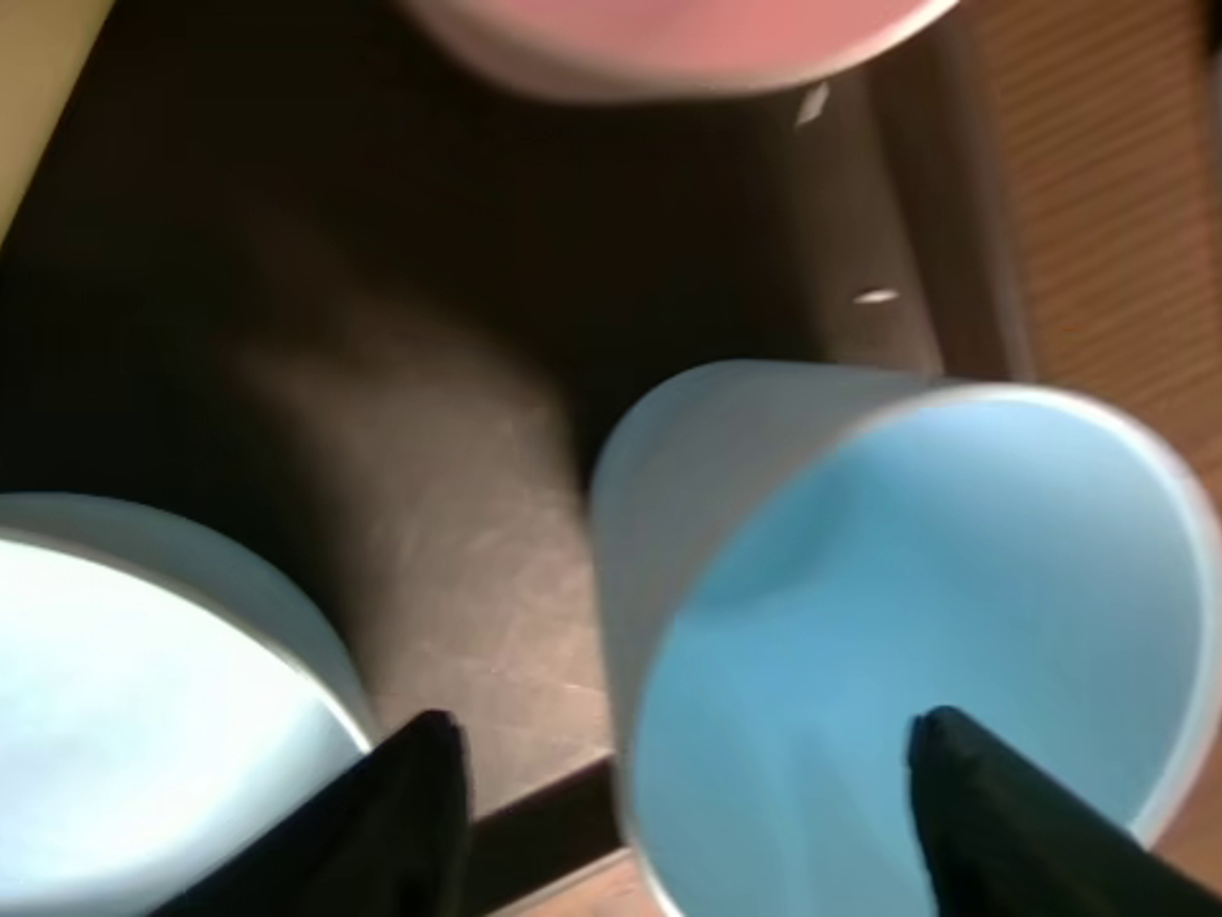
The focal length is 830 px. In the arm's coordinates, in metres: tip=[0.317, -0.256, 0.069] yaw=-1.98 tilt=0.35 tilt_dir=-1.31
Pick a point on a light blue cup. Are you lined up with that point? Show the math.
Light blue cup: at (930, 612)
Going straight down, the gripper lands at: (575, 545)
Offset right in the image: about 0.051 m
Offset up in the image: about -0.001 m
Image right, in the arm's axes = (cos(yaw), sin(yaw)) = (cos(-1.98), sin(-1.98)) = (-0.398, -0.917)
Image up, in the arm's axes = (-sin(yaw), cos(yaw)) = (0.917, -0.398)
Move = offset right * image right + offset up * image up = 0.051 * (-0.398, -0.917) + (-0.001) * (0.917, -0.398) = (-0.021, -0.046) m
Goal = tip + move = (0.317, -0.256) + (-0.021, -0.046) = (0.296, -0.302) m
Length of the move = sqrt((-0.021)^2 + (-0.046)^2) = 0.051 m
Lined up (within 0.02 m)? 0.051 >= 0.02, so no
